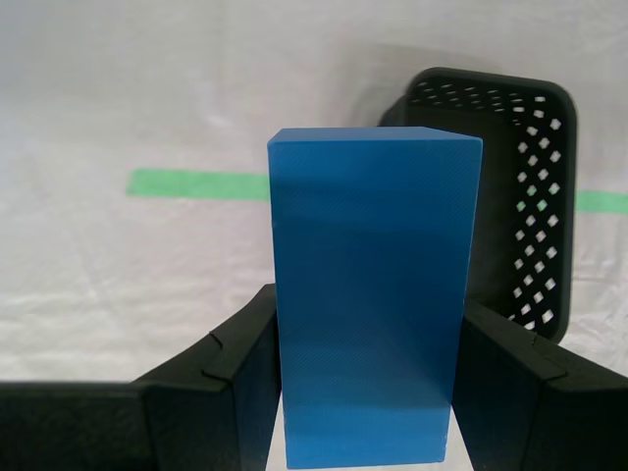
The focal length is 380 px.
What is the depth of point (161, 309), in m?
0.267
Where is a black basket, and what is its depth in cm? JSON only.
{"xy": [522, 117], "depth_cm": 30.7}
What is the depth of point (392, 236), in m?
0.078
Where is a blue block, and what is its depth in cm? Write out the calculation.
Pixel: (374, 205)
Edge pixels: (278, 299), (464, 294)
Size in the image = √((464 − 278)² + (299 − 294)²) = 186 px
Actual size ≈ 4.0 cm
Depth = focal length × actual size ÷ size in the image = 380 × 4.0 ÷ 186 = 8.2 cm
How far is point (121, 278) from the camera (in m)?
0.260
